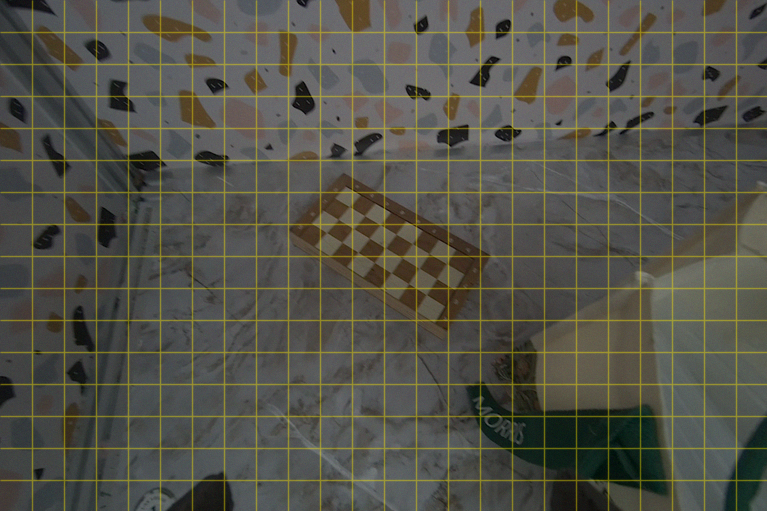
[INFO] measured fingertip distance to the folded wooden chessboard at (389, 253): 339 millimetres
